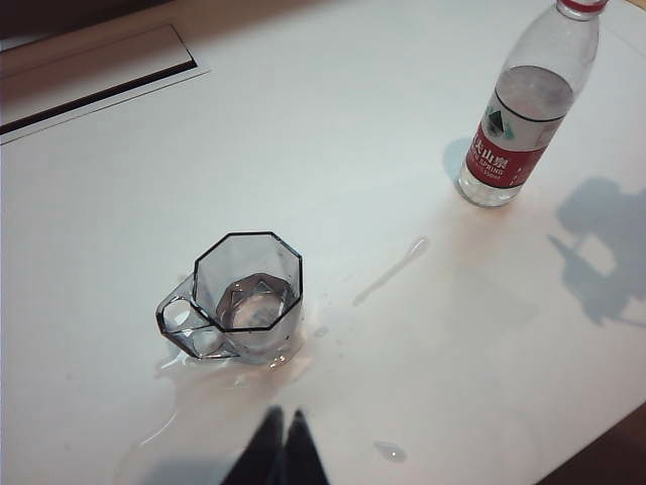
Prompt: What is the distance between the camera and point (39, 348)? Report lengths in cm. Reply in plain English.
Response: From the lens, point (39, 348) is about 40.0 cm away.

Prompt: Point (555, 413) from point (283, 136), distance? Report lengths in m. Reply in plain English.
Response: Between point (555, 413) and point (283, 136), the distance is 0.384 m.

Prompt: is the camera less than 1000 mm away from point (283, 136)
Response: yep

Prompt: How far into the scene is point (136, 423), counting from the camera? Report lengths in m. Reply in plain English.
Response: From where the picture was taken, point (136, 423) is about 0.372 m away.

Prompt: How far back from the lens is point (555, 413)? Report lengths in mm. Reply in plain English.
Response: Point (555, 413) has a depth from the camera of 383 mm.

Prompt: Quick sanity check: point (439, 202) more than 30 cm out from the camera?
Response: yep

